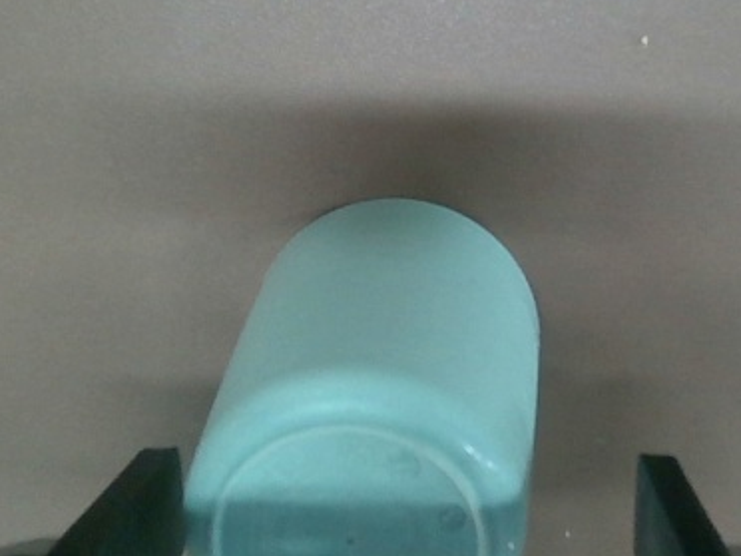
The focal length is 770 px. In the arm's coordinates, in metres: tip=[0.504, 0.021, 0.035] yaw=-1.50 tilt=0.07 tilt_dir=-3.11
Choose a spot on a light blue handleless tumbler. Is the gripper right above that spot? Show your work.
Light blue handleless tumbler: at (357, 479)
Where the gripper would land: (416, 473)
Error right in the image ~ -0.006 m
Error up in the image ~ 0.024 m
Image right, in the arm's axes = (cos(yaw), sin(yaw)) = (cos(-1.50), sin(-1.50)) = (0.071, -0.997)
Image up, in the arm's axes = (-sin(yaw), cos(yaw)) = (0.997, 0.071)
Move = error right * image right + error up * image up = -0.006 * (0.071, -0.997) + 0.024 * (0.997, 0.071) = (0.024, 0.008) m
New position = tip + move = (0.504, 0.021) + (0.024, 0.008) = (0.528, 0.029) m
Length of the move = sqrt(0.024**2 + 0.008**2) = 0.025 m
Lined up (within 0.02 m)? 0.025 >= 0.02, so no
